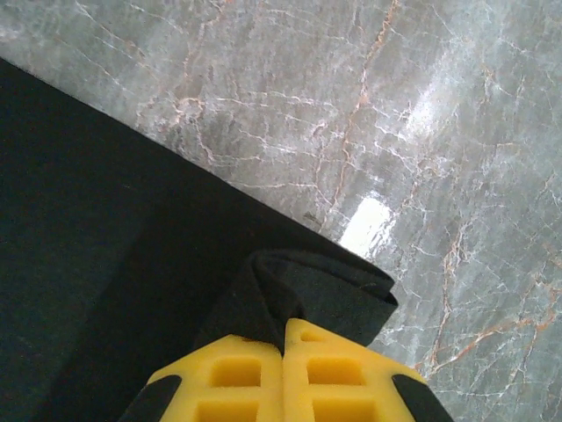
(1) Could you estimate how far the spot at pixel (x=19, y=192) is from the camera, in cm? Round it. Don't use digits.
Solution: Twelve centimetres.
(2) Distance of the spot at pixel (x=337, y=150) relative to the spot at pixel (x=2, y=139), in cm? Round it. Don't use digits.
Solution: Twelve centimetres.
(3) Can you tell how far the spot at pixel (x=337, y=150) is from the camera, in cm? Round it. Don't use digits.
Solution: Fifteen centimetres.
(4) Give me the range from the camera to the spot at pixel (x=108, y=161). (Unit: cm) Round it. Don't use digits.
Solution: Thirteen centimetres.
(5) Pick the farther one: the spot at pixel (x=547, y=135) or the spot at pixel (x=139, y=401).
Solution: The spot at pixel (x=547, y=135).
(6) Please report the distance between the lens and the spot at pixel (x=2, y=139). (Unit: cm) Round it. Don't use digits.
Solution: Twelve centimetres.
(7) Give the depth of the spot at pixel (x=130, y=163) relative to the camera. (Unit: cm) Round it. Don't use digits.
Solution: Thirteen centimetres.
